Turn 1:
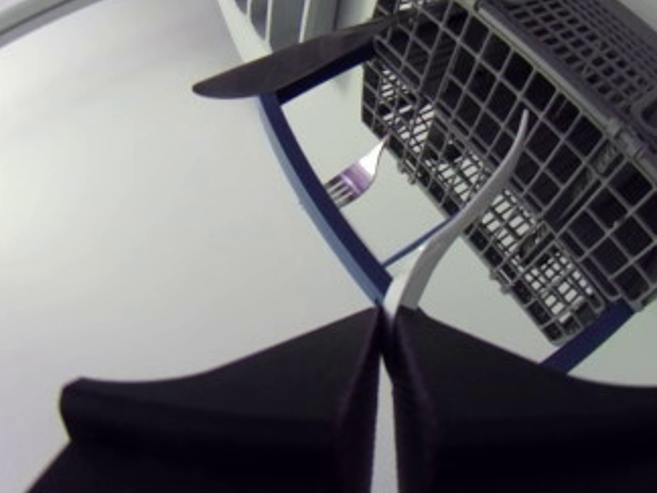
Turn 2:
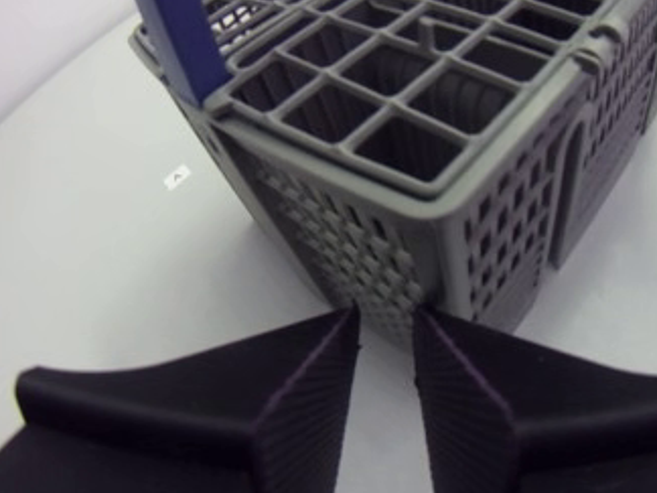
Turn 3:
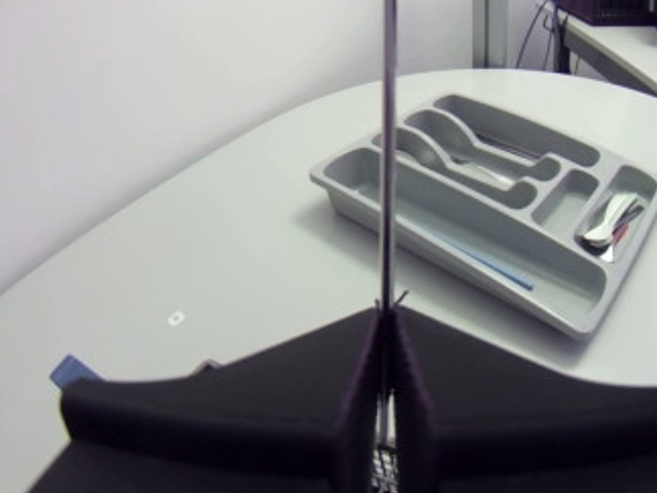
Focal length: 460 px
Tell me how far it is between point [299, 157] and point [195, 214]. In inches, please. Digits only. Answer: 7.0
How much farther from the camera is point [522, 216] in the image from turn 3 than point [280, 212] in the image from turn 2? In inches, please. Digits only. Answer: 12.0
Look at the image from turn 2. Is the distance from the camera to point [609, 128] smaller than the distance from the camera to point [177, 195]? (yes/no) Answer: yes
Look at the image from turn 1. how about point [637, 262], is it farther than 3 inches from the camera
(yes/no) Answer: yes
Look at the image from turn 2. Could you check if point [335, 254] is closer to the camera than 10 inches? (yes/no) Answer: yes
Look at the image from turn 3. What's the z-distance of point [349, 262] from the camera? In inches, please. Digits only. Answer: 19.7
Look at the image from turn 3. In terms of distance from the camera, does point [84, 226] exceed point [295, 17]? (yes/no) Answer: no
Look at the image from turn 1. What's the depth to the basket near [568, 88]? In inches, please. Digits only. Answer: 6.5
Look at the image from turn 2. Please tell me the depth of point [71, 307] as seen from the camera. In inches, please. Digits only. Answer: 10.0
